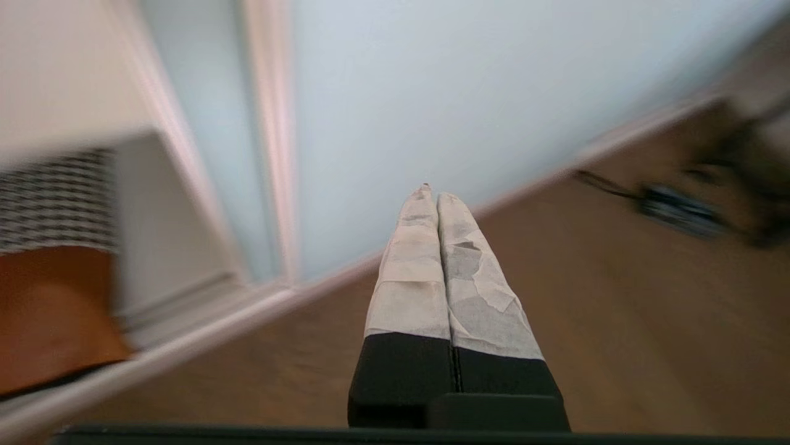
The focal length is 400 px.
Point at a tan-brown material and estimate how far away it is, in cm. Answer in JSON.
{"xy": [62, 340], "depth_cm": 56.6}
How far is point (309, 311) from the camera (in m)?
0.84
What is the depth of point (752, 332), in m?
1.08
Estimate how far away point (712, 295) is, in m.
1.11
